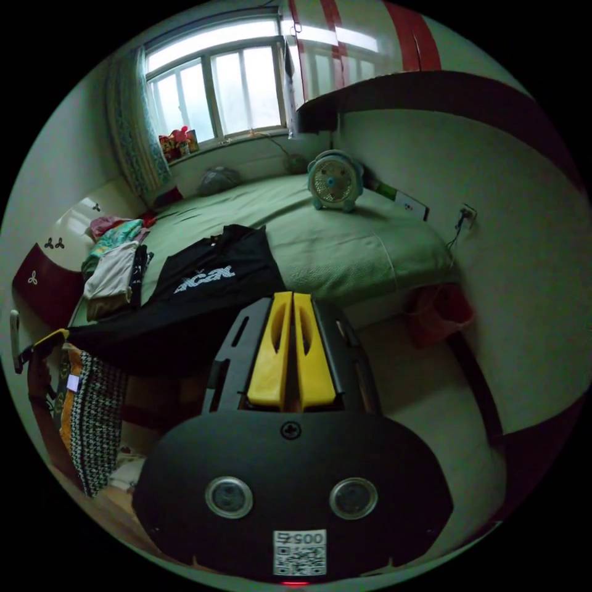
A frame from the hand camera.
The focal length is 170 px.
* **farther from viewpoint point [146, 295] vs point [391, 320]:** point [391, 320]
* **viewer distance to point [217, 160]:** 147.3 cm
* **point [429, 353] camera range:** 93.6 cm
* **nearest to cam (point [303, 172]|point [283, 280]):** point [283, 280]
